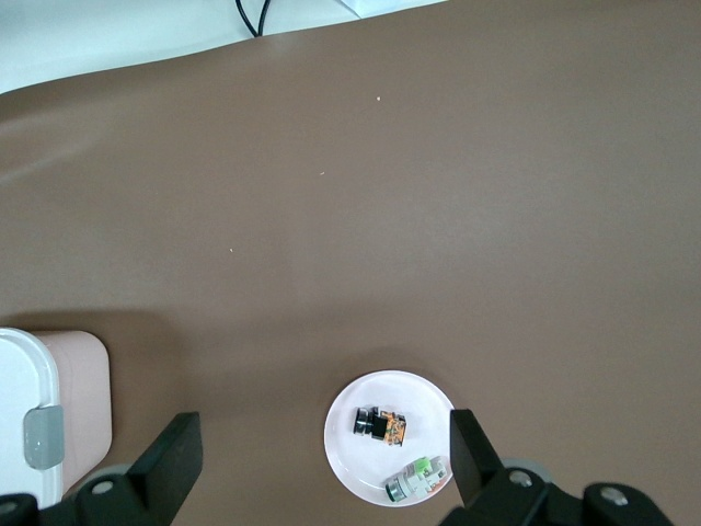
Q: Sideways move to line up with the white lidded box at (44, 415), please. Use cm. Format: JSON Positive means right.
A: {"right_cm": -32.2}
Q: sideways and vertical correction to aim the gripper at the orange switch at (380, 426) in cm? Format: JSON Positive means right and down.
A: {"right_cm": 5.0, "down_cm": 19.6}
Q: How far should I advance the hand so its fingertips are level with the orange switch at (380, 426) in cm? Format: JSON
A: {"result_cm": 36.8}
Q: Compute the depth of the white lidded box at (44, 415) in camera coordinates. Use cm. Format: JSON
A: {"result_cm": 45.6}
